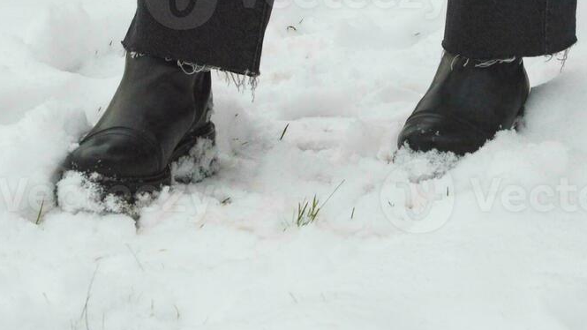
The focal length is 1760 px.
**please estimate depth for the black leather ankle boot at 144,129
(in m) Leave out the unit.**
1.79

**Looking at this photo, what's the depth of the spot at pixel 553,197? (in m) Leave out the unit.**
1.83

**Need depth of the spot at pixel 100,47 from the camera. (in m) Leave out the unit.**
2.14

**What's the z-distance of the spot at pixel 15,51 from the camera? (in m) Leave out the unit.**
2.05

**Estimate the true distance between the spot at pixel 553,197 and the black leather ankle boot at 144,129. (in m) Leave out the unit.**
0.43

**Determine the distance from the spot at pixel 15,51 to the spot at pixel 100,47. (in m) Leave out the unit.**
0.12

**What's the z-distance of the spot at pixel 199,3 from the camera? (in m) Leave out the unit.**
1.79

